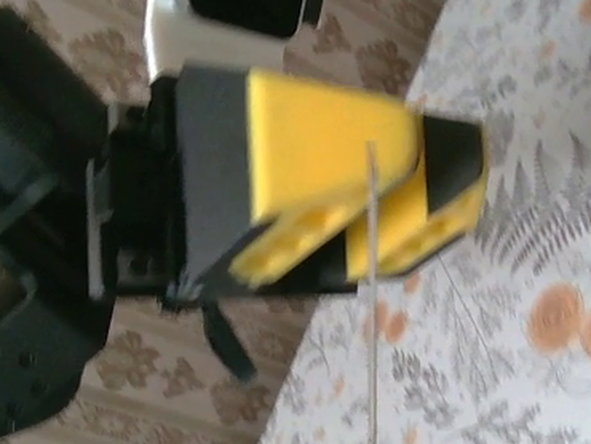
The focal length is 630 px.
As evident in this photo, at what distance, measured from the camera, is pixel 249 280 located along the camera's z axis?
17.3 cm

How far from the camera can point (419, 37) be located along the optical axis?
76.1 cm

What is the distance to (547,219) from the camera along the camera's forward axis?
1.247ft

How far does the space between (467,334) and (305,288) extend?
23.6 cm

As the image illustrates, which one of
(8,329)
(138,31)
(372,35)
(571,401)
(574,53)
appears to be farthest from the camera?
(372,35)

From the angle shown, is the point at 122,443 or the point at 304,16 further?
the point at 122,443

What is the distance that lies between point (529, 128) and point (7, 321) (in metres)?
0.355

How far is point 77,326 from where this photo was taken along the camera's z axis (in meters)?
0.257

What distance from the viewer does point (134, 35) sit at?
2.218 ft

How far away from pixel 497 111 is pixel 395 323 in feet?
0.624

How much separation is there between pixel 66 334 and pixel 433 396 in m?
0.254

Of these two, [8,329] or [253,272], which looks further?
[8,329]

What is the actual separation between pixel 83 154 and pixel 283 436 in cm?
44.5

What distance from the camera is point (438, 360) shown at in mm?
426

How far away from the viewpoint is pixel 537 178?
0.408 meters

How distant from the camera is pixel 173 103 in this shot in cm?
18.8

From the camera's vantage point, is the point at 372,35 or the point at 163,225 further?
the point at 372,35

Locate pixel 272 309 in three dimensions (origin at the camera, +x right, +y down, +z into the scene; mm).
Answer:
(-26, 102, 729)

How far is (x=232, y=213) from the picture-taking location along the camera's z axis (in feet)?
0.495

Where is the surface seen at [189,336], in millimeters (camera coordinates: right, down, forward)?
(-118, 129, 707)

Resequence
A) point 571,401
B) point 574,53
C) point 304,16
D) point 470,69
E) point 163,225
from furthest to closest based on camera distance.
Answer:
1. point 470,69
2. point 574,53
3. point 571,401
4. point 304,16
5. point 163,225

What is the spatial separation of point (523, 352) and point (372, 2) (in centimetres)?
51.5

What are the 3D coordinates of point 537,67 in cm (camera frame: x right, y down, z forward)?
(18.3, -11.7, 46.5)
